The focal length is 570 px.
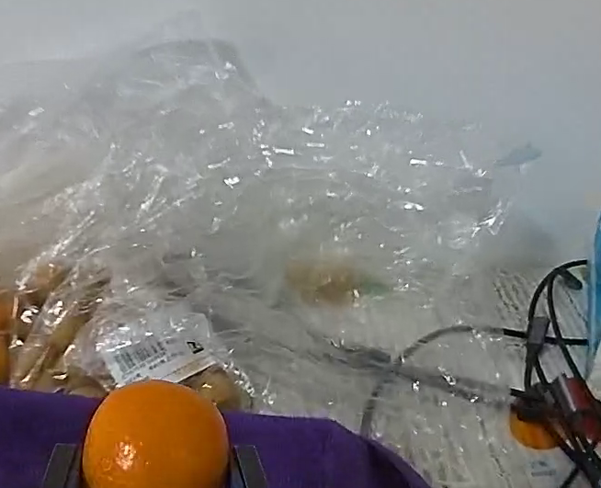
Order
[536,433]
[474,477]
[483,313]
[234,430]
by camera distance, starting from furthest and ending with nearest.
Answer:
[483,313] → [536,433] → [474,477] → [234,430]

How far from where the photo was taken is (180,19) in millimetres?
297

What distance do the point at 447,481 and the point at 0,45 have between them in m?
0.332

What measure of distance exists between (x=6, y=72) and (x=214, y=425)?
273 mm

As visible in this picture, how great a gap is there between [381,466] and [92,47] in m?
0.263

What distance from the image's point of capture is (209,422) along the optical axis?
0.341 ft

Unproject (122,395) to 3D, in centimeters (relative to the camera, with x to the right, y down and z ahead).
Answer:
(-3.4, 3.0, 10.4)

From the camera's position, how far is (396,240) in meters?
0.297

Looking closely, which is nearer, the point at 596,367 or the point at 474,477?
the point at 474,477

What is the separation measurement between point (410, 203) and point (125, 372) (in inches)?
6.19

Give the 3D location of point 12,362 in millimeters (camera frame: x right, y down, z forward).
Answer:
(-145, 59, 258)

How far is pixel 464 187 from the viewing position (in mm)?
249

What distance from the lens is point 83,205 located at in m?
0.289

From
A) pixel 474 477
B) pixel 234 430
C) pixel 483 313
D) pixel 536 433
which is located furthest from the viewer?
pixel 483 313

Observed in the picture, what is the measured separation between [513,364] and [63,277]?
256 millimetres

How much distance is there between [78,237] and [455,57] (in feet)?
0.813

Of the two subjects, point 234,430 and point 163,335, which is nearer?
point 234,430

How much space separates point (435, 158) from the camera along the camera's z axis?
0.255m

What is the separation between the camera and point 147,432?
9.7cm

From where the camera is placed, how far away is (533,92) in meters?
0.350

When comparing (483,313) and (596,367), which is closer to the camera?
(596,367)

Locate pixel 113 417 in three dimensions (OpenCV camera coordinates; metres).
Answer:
(-0.035, 0.033, 0.099)

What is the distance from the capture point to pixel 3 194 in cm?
28.3
